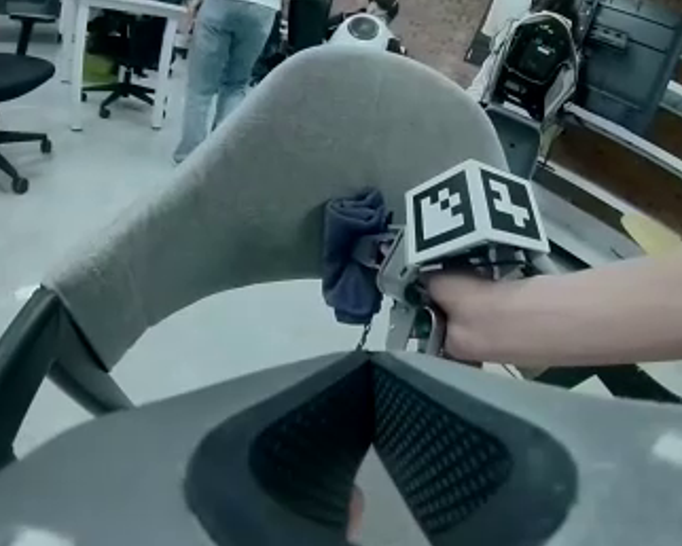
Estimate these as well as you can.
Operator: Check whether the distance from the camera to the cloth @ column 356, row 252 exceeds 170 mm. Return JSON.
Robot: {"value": true}
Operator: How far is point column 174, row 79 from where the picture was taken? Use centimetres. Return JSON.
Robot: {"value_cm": 264.5}
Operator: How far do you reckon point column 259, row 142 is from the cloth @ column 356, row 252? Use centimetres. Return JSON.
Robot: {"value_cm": 15.2}
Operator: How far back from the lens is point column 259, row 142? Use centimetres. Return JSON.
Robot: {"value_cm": 27.0}
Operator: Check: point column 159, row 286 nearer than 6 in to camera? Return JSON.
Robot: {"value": false}
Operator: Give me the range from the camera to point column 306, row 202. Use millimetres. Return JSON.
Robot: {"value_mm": 324}
